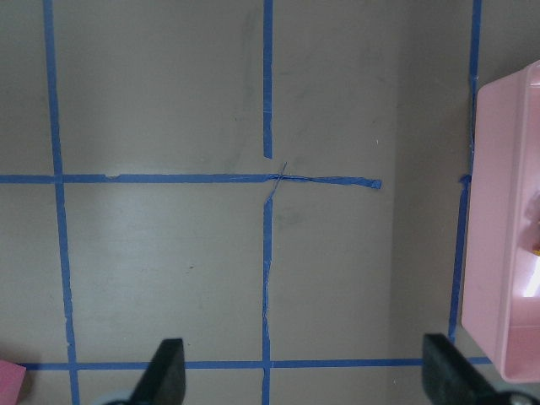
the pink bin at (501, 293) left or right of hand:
right
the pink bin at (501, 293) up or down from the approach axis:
down
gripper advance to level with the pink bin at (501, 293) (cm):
23
